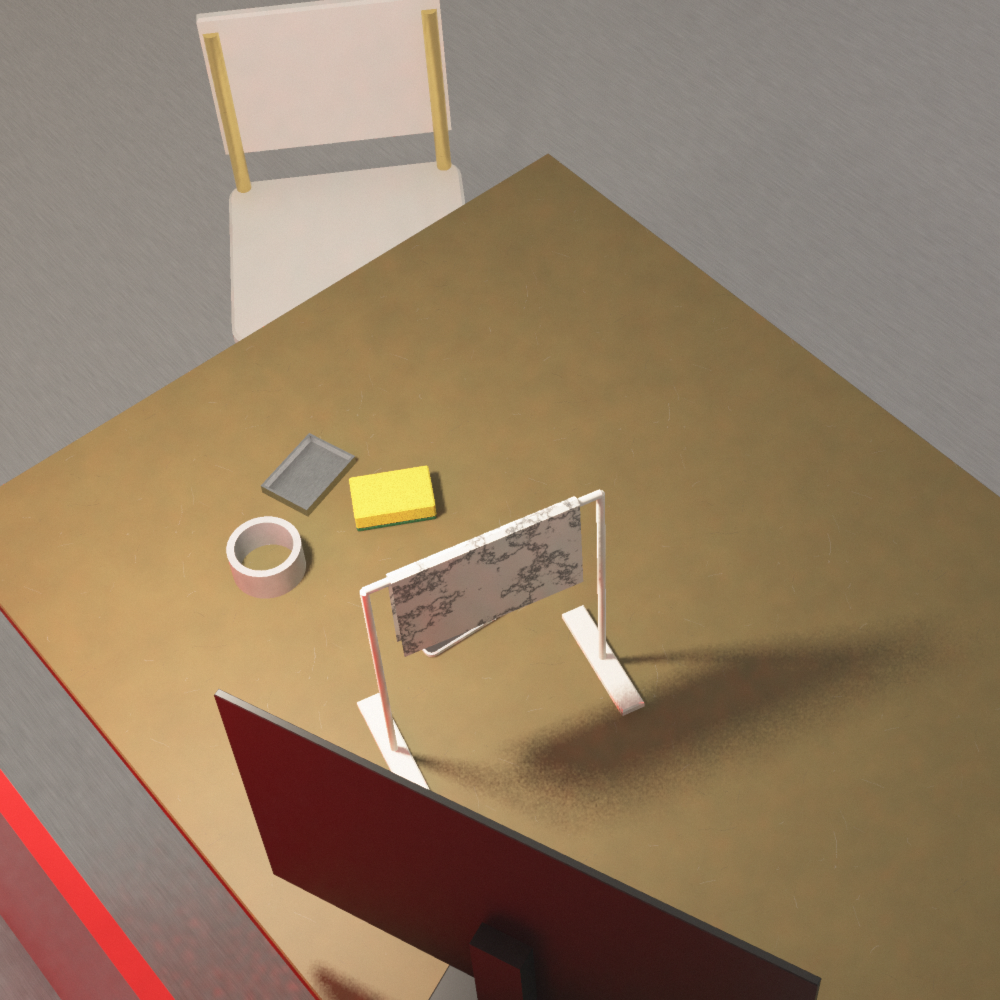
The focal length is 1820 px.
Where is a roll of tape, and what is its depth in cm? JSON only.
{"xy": [260, 537], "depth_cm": 235.7}
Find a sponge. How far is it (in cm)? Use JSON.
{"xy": [392, 498], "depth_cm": 236.9}
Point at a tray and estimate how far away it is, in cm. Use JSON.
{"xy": [308, 474], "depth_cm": 243.7}
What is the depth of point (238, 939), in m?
3.002
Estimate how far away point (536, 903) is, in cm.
163.6
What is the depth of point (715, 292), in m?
2.608
